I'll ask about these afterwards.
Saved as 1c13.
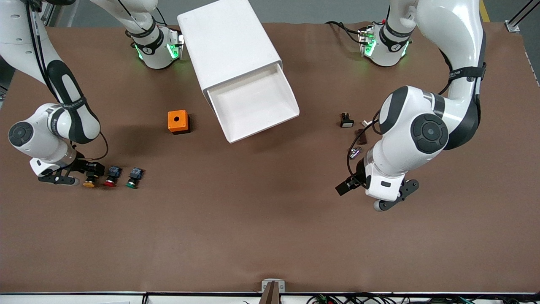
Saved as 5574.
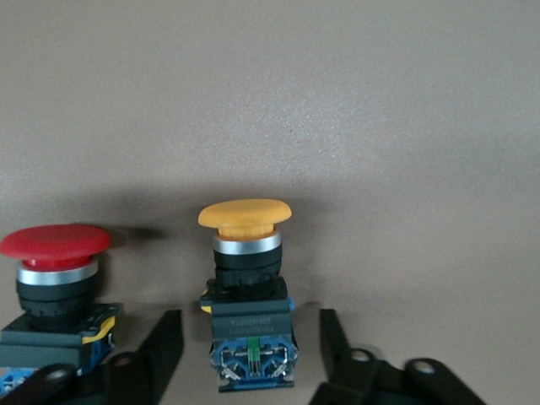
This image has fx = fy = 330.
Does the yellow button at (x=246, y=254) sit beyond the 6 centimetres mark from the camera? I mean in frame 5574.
Yep
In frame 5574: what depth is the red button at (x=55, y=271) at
13.3 centimetres
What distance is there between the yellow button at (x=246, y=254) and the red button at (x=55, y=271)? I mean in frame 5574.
7.9 centimetres
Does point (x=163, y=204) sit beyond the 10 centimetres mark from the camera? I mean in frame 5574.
Yep
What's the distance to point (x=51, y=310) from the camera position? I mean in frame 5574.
13.7 centimetres
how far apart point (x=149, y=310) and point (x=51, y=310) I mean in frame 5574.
4.3 centimetres
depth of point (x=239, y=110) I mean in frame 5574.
15.9 centimetres
